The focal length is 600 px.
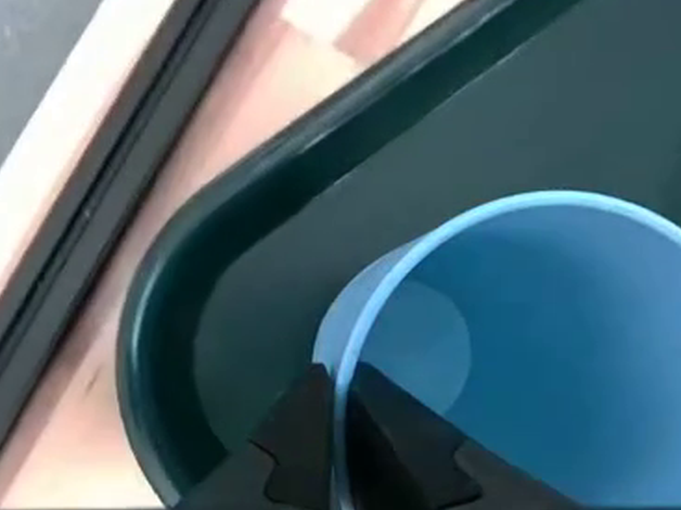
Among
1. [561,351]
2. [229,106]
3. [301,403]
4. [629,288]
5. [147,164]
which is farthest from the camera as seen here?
[229,106]

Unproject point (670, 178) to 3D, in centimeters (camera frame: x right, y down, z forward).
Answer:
(11.5, -2.6, 22.4)

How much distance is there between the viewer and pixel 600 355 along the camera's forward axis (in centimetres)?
14.4

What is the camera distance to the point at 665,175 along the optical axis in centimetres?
22.4

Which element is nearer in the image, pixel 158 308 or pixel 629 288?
pixel 629 288

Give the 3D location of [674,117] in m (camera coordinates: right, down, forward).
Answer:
(0.117, -0.048, 0.227)

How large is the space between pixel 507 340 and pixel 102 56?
5.80 inches

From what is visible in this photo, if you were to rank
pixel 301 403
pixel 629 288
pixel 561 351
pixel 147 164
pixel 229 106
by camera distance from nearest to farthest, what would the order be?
pixel 301 403
pixel 629 288
pixel 561 351
pixel 147 164
pixel 229 106

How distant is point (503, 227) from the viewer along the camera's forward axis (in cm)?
12.7

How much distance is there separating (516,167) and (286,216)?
0.08 metres

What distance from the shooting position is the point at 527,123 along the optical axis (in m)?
0.21

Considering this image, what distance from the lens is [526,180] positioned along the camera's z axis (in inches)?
8.38

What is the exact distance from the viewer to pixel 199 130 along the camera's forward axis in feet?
0.63

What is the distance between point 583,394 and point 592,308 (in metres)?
0.02

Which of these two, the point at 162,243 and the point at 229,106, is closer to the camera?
the point at 162,243

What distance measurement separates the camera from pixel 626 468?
5.18 inches

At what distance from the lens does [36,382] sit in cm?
17.6

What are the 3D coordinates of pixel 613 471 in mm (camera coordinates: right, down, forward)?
(59, 47, 134)

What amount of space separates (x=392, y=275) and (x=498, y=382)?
91 mm

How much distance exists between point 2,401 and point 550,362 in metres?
0.15

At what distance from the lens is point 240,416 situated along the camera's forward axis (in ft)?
0.60

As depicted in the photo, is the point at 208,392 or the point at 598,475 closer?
the point at 598,475

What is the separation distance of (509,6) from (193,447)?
0.17 meters
